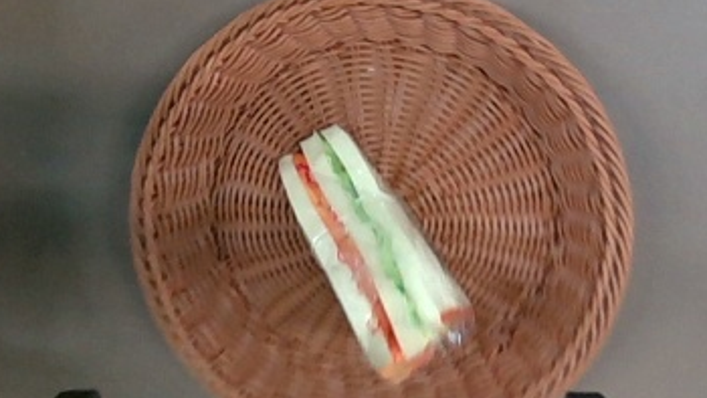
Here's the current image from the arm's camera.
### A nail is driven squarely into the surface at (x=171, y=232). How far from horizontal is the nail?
roughly 29°

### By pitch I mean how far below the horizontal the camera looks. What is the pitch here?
roughly 73°

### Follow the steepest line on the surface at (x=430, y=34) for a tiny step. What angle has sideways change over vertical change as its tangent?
roughly 31°

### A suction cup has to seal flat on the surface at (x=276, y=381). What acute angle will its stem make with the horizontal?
roughly 34°

